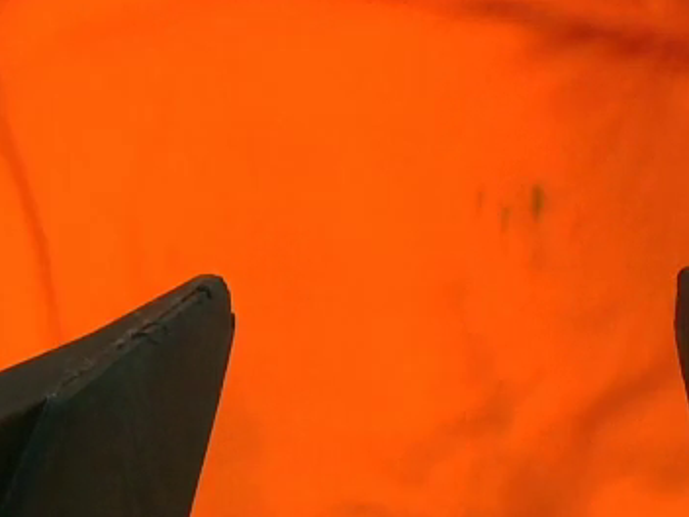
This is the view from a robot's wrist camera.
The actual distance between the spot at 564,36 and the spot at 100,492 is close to 356 millimetres.
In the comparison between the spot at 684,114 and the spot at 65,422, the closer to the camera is the spot at 65,422.
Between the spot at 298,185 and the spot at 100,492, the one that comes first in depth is the spot at 100,492.
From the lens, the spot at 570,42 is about 390 millimetres away.
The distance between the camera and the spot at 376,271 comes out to 346 millimetres.
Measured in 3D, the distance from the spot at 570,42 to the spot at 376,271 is 166 millimetres.
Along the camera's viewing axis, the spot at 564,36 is 391 millimetres out.
